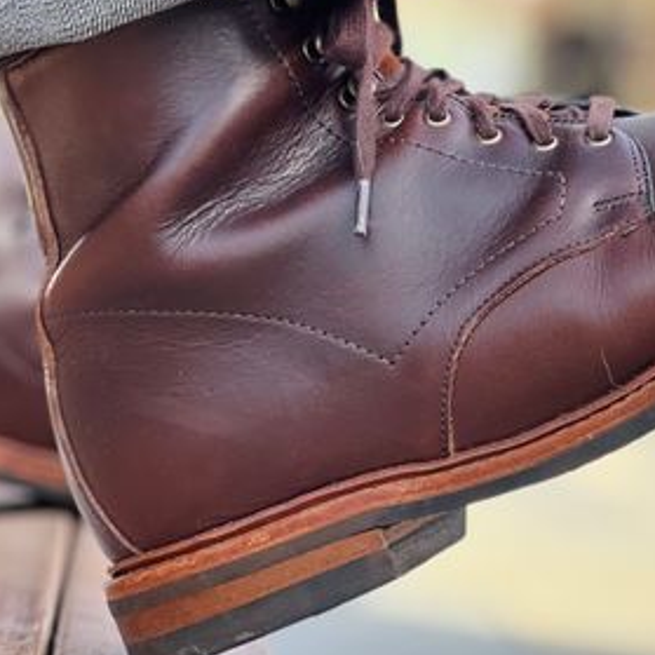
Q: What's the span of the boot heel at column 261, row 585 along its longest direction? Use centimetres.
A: Roughly 9.5 cm.
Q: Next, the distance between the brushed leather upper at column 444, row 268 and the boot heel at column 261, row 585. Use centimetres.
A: Roughly 10.1 cm.
